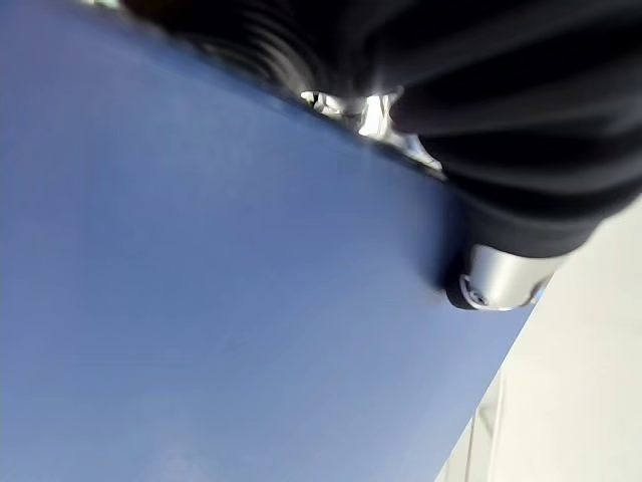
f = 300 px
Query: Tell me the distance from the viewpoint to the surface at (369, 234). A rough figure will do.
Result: about 8 cm
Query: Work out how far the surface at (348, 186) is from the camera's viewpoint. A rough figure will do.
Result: about 7 cm
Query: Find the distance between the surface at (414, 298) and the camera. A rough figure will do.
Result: about 9 cm
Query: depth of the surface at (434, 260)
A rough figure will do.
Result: about 9 cm
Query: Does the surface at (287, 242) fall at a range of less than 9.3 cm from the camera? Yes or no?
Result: yes
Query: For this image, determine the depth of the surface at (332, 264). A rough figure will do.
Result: about 7 cm
